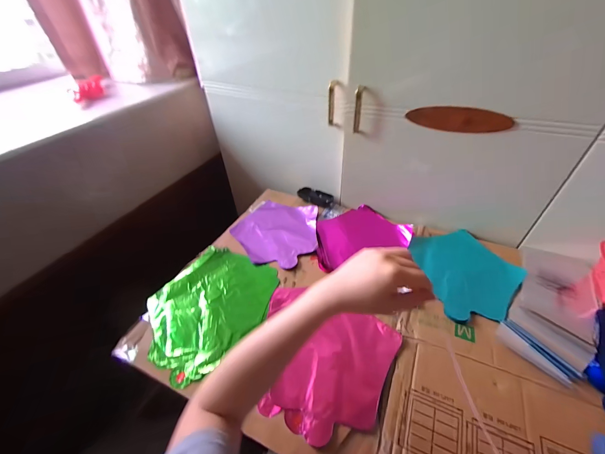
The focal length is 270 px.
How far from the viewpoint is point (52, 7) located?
39.78 inches

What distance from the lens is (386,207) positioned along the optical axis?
30.26 inches

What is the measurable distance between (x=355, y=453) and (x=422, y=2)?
81.7cm

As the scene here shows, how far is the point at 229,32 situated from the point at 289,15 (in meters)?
0.398

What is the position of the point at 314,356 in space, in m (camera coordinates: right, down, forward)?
(0.022, 0.229, 0.476)

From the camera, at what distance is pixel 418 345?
48.8cm

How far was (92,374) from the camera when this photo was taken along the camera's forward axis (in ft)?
2.338

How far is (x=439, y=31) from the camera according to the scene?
1.850ft

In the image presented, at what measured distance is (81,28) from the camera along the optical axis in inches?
43.98

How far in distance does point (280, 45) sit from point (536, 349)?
1831mm

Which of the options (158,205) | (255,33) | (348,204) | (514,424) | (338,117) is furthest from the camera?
(255,33)

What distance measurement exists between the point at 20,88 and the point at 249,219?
188.9 cm

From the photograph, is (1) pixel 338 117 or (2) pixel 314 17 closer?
(1) pixel 338 117

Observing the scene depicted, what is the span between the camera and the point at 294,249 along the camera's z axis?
0.668 metres

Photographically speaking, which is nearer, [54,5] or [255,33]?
[54,5]

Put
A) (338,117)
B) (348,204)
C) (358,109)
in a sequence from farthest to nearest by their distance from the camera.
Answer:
(348,204) → (338,117) → (358,109)

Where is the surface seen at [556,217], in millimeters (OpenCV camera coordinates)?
(776, -29, 826)

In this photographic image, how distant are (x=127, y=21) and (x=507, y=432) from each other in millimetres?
1511

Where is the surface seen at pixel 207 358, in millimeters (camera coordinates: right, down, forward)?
(-172, 239, 490)

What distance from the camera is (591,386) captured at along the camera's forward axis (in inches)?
17.04

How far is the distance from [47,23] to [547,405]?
1788mm

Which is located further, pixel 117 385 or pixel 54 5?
pixel 54 5

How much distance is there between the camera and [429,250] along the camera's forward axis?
0.653m
